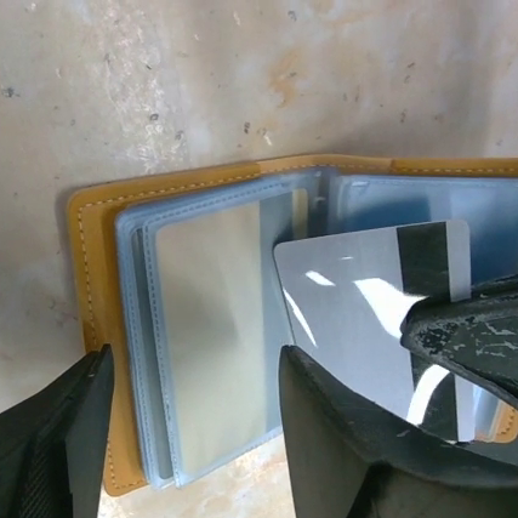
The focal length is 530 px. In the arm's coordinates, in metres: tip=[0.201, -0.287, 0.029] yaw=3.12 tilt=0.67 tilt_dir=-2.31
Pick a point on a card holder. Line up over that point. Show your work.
Card holder: pixel (198, 239)
Where the gripper would land: (178, 344)
Offset right in the image ≈ 0.007 m
Offset up in the image ≈ 0.032 m
Image right, in the arm's axes = (cos(yaw), sin(yaw)) = (cos(3.12), sin(3.12)) = (-1.000, 0.022)
Image up, in the arm's axes = (-sin(yaw), cos(yaw)) = (-0.022, -1.000)
Move = offset right × image right + offset up × image up = 0.007 × (-1.000, 0.022) + 0.032 × (-0.022, -1.000) = (-0.008, -0.032) m
Target = tip + move = (0.201, -0.287) + (-0.008, -0.032) = (0.193, -0.319) m
Distance to move = √((-0.008)² + (-0.032)²) = 0.033 m
Lined up to begin with (within 0.02 m)? 0.033 ≥ 0.02, so no
